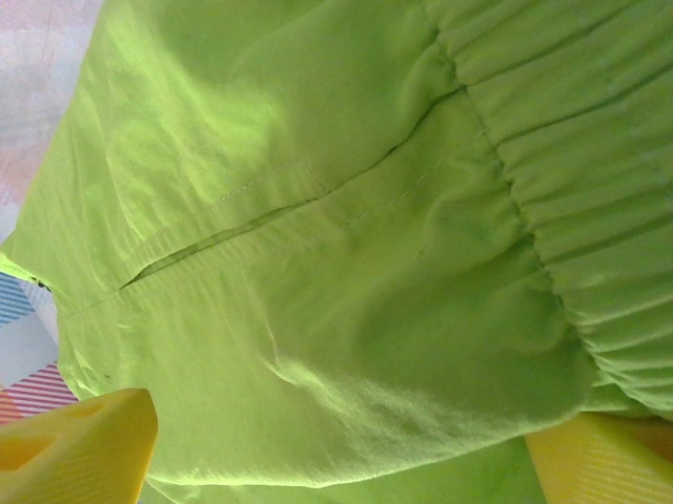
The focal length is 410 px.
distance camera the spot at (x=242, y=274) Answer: 11.8 cm
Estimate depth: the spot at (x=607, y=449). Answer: 6.6 cm
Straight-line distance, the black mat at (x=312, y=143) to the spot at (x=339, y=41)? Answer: This image doesn't seem to have a black mat in it.
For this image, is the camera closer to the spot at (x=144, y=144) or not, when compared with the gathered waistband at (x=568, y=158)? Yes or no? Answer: No
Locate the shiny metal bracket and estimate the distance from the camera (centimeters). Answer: I don't see any shiny metal bracket in this image.
